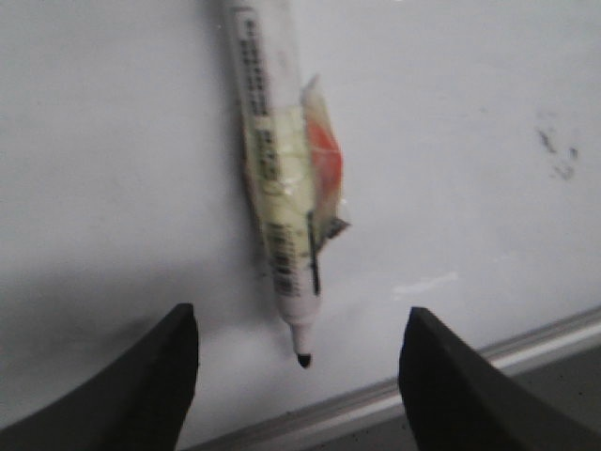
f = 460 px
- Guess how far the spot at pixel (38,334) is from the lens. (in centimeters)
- Maybe 14.9 centimeters.
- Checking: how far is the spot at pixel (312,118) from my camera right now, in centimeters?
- It's roughly 13.2 centimeters from the lens.
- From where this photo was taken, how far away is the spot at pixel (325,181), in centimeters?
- That's 13.4 centimeters.
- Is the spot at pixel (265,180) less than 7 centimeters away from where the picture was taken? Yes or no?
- no
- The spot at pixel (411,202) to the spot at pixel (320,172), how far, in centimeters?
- 4.6 centimeters
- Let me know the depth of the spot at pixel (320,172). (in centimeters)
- 13.0 centimeters, roughly.
